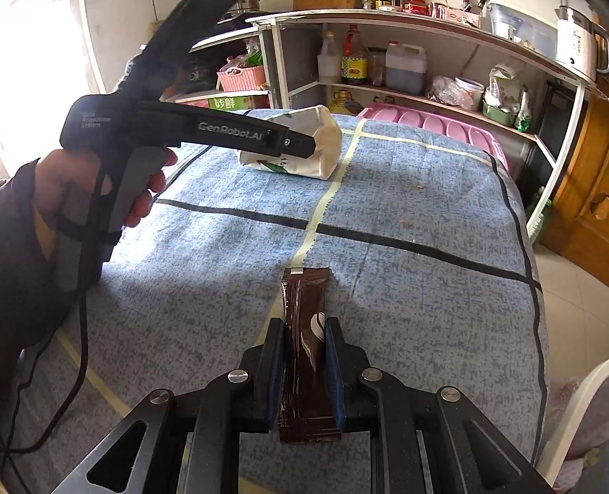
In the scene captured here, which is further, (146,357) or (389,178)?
(389,178)

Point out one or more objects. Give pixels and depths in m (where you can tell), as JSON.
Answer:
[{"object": "white-rimmed trash bin", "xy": [588, 434]}, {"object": "dark brown snack wrapper", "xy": [305, 350], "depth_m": 0.109}]

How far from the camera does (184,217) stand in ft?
0.65

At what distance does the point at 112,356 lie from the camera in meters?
0.12

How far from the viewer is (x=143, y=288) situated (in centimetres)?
14.9

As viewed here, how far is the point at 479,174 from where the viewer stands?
0.21m

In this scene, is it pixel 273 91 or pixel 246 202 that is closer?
pixel 246 202

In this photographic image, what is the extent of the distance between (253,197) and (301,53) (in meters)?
0.99

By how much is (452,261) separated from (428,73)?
1103mm

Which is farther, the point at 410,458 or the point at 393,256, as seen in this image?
the point at 393,256

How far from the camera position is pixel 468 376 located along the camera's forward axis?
9.4 cm

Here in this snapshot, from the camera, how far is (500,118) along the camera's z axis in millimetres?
688

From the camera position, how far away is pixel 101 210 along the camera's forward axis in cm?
11.5

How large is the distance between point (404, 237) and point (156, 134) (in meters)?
0.15

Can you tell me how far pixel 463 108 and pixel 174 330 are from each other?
1.12 m

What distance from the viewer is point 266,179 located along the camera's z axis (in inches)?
8.57

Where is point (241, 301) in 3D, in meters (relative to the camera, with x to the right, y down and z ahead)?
(-0.035, 0.030, 0.137)

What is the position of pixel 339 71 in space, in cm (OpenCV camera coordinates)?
(15.1, -76.5, 92.1)
